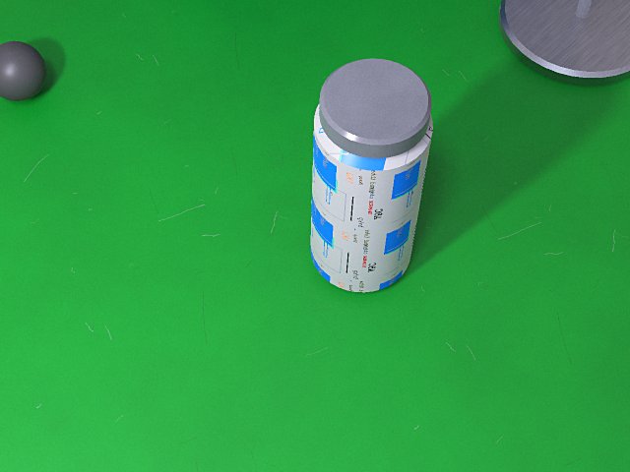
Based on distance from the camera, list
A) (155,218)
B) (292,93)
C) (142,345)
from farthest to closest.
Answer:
1. (292,93)
2. (155,218)
3. (142,345)

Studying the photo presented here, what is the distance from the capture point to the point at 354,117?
1.803ft

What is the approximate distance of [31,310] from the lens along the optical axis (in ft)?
2.15

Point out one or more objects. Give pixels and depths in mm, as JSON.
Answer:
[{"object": "jar", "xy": [368, 172], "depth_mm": 558}]

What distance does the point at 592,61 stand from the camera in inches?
29.69

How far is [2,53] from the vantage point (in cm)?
71.4

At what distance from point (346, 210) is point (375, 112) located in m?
0.07

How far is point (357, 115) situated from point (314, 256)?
135 millimetres

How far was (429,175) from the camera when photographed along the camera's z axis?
716 mm

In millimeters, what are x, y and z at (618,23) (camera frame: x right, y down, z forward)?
(215, -151, 774)

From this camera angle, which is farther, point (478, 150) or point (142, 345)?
point (478, 150)

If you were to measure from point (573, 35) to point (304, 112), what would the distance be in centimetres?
19.8

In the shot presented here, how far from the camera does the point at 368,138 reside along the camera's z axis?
0.54 metres

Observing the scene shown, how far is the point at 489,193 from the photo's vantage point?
70.9 centimetres

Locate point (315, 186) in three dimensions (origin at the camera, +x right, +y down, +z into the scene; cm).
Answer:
(0.0, -2.7, 60.5)

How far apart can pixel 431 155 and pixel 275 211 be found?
0.11 m

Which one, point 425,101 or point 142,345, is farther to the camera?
point 142,345

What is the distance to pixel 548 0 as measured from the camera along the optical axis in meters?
0.79
